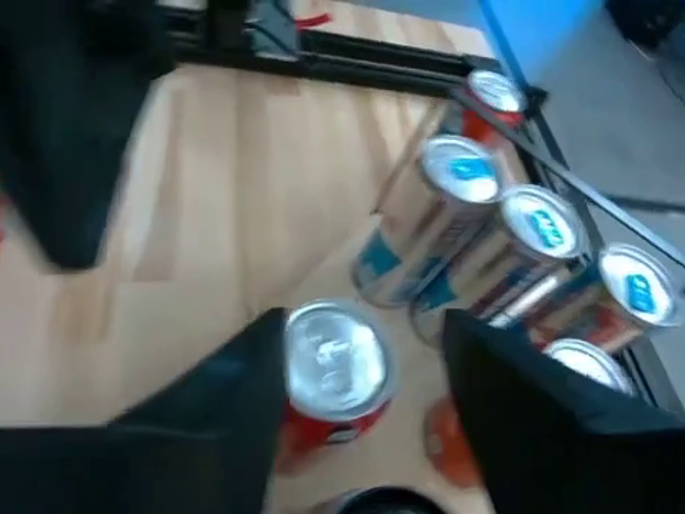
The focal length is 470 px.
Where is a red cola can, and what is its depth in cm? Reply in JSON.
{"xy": [334, 363], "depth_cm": 19.4}
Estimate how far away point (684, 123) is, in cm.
261.5
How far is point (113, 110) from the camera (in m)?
0.139
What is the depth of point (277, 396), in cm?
9.1
